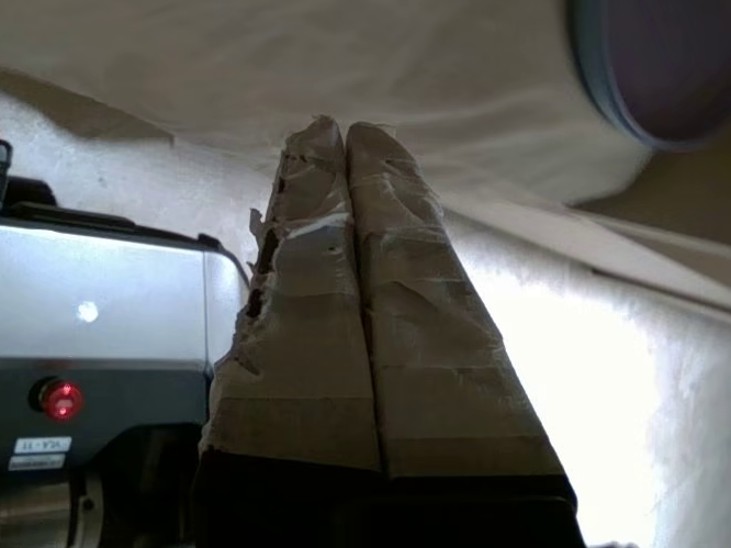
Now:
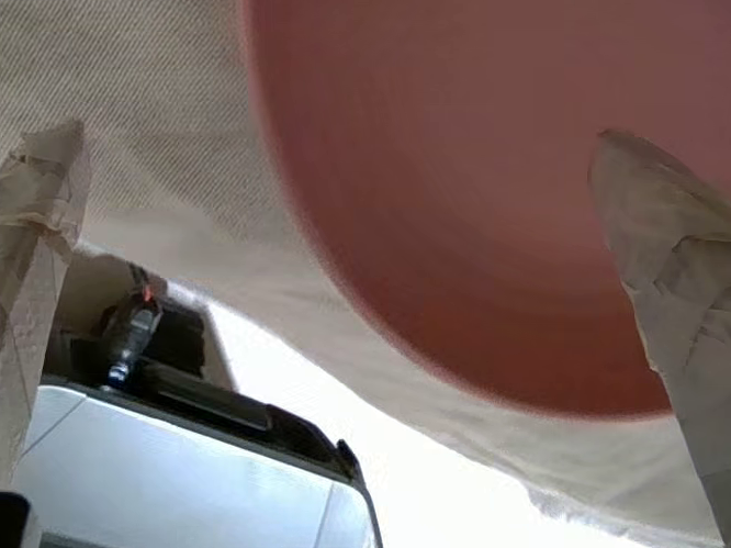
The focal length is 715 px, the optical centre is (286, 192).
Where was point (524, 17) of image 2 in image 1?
out of view
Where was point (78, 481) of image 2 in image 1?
out of view
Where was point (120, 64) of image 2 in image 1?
out of view
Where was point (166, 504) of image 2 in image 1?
[70, 305]
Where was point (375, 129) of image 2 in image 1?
out of view
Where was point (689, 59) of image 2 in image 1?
out of view
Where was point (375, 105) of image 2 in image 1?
out of view
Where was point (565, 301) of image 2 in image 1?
out of view
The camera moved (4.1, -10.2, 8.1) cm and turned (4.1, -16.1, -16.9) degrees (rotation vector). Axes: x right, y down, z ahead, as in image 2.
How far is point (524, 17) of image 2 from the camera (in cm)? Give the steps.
Match in image 1: out of view, so can't triangulate
Depth ≈ 14.1 cm
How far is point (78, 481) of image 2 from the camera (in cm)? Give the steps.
Match in image 1: out of view, so can't triangulate
Depth ≈ 40.6 cm
